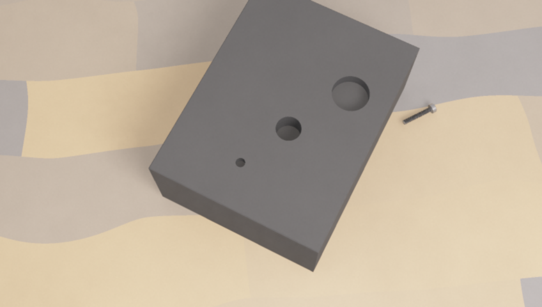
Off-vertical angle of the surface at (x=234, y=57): 90°
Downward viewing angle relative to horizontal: 70°
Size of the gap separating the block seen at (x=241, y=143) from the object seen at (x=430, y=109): 0.8 centimeters
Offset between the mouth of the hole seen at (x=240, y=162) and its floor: 0.5 centimeters
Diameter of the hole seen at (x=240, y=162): 0.5 centimeters
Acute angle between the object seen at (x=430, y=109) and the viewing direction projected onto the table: 63°
